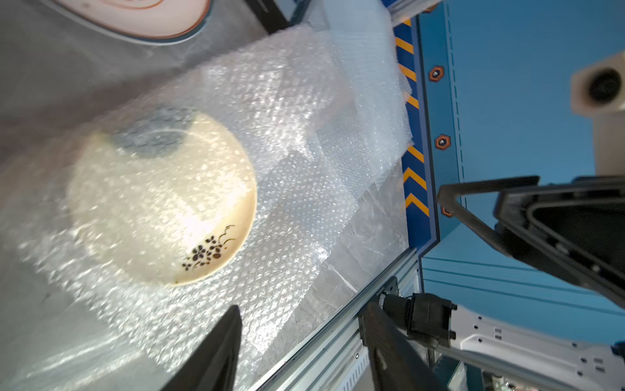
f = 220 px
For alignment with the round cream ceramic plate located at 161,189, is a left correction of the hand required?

Yes.

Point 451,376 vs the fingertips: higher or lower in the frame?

Lower.

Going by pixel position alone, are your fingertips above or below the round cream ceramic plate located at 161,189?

Below.

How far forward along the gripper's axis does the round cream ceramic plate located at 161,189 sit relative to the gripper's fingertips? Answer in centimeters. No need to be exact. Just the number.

12

